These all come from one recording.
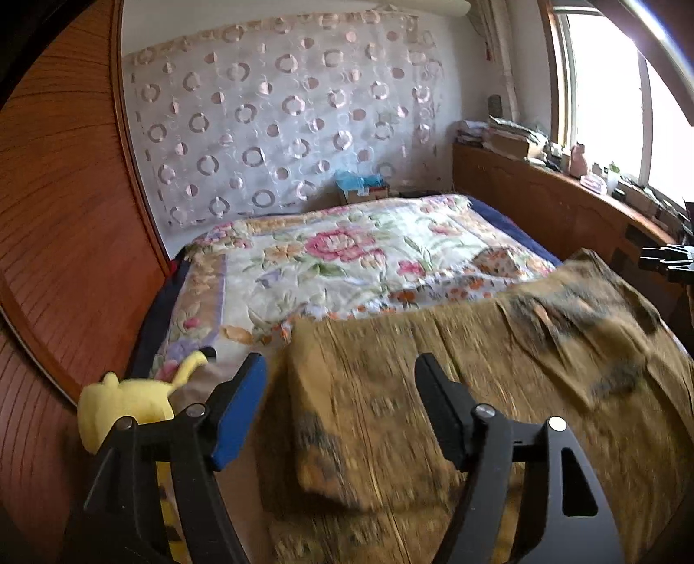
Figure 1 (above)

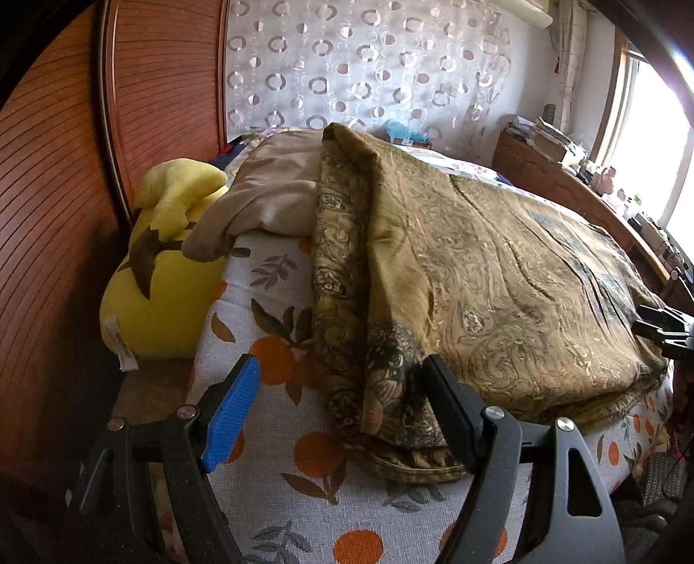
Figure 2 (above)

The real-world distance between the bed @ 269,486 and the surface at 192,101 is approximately 39.7 in.
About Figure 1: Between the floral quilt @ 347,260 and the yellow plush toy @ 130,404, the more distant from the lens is the floral quilt.
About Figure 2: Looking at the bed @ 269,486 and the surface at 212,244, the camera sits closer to the bed @ 269,486.
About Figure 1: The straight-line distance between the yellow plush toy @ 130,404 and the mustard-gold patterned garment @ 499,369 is 16.4 in.
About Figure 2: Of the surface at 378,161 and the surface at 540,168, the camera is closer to the surface at 378,161.
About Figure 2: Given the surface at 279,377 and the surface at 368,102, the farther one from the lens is the surface at 368,102.
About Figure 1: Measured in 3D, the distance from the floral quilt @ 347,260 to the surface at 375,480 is 30.1 in.
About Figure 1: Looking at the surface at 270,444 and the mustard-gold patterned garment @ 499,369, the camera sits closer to the surface at 270,444.
